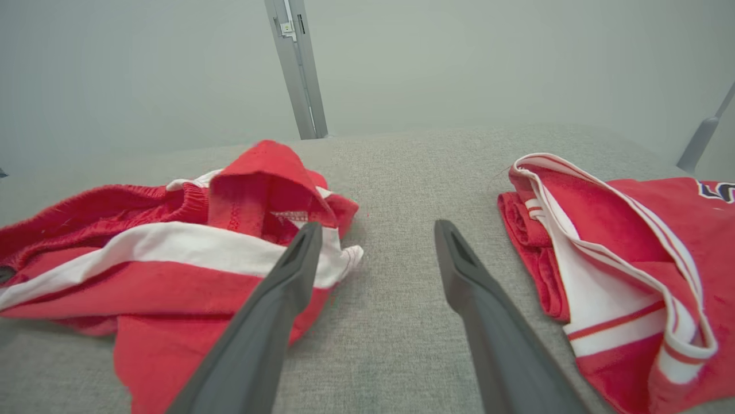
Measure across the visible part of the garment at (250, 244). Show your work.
Physical size ≈ 20.2 cm
Endpoints: (69, 326), (348, 200)
Apparent size = √((348 - 69)² + (326 - 200)²) = 306 px
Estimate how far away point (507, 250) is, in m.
0.20
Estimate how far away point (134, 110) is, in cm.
68.9
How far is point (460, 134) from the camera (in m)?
0.38
